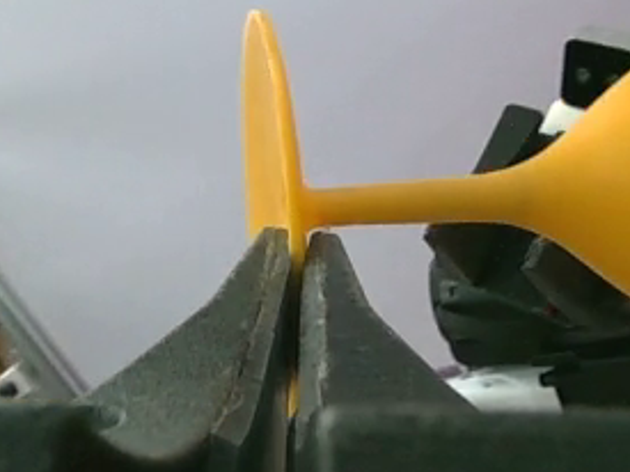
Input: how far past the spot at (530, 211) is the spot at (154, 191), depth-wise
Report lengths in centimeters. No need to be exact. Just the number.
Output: 82
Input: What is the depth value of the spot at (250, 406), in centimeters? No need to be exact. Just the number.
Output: 8
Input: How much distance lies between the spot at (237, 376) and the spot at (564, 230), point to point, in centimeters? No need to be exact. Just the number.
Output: 9
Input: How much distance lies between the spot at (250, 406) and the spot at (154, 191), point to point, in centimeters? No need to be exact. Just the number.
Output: 92
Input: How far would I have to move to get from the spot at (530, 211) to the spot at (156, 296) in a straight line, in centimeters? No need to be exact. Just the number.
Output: 89
